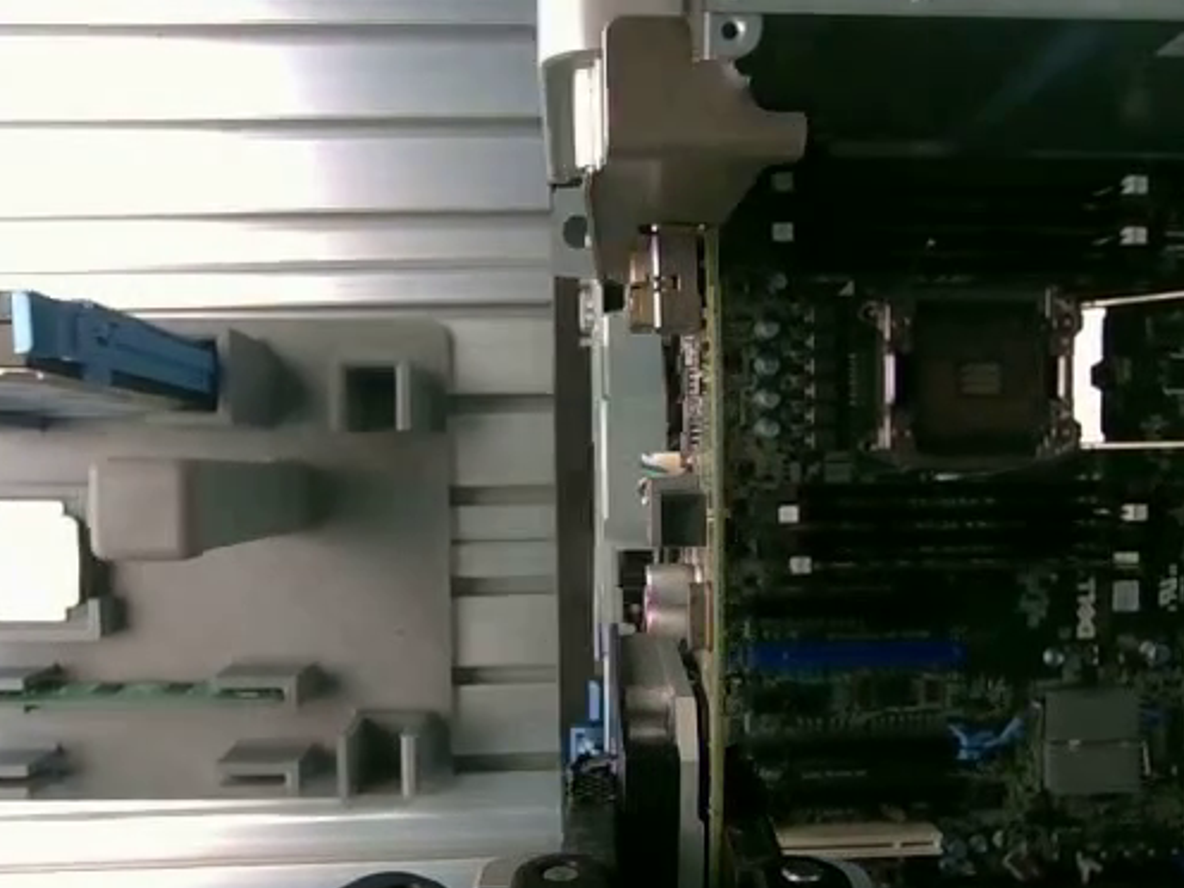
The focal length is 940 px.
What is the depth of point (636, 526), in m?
0.246
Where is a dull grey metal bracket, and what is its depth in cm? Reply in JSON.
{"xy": [688, 137], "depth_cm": 12.1}
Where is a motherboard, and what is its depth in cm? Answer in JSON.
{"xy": [1001, 578], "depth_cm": 40.4}
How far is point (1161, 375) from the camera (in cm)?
40.4
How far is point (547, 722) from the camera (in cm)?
41.5
